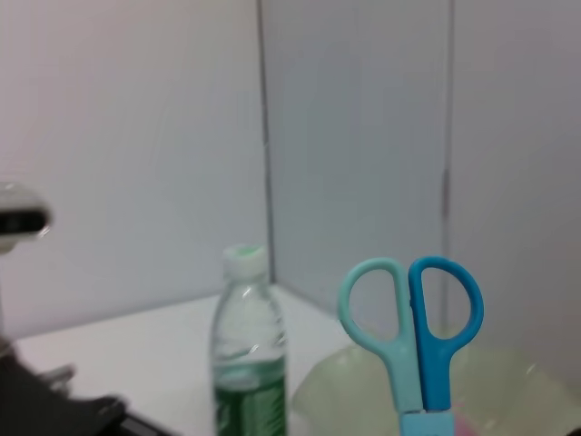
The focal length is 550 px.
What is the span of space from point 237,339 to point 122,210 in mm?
465

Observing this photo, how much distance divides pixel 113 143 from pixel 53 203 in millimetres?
117

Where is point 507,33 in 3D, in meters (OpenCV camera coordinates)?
(0.172, -0.152, 0.452)

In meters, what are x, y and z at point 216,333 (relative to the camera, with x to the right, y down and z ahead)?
(-0.061, 0.087, 0.418)

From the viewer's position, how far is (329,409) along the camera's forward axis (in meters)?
0.465

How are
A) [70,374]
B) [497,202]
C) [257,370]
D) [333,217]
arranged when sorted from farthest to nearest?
[333,217]
[70,374]
[497,202]
[257,370]

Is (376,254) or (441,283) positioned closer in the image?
(441,283)

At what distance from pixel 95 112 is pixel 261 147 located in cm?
26.0

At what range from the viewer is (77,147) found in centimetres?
76.5

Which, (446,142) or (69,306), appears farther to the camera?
(69,306)

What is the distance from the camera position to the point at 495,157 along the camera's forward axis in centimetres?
48.5

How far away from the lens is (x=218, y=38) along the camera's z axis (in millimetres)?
832

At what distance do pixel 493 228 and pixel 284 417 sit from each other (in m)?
0.246

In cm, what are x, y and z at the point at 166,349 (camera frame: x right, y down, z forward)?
(-16.4, 16.4, 69.5)

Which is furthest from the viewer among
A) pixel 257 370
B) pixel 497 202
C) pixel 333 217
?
pixel 333 217

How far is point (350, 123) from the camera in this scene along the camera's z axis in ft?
2.221

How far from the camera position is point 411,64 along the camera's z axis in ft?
1.815

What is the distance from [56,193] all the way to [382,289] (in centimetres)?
46.1

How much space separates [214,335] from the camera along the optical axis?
1.381 feet

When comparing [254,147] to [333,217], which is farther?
[254,147]

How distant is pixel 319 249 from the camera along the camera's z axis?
0.797 metres

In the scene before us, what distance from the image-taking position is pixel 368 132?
64.5cm

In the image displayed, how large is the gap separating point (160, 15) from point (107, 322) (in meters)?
0.444
